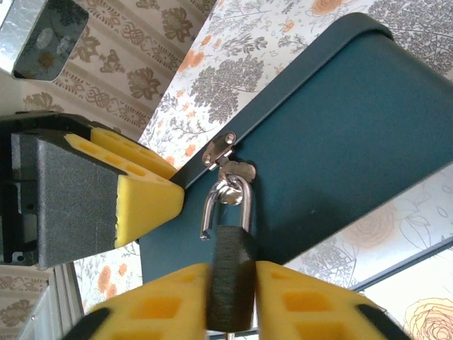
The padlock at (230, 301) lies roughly 1.7 centimetres from the fingertips.
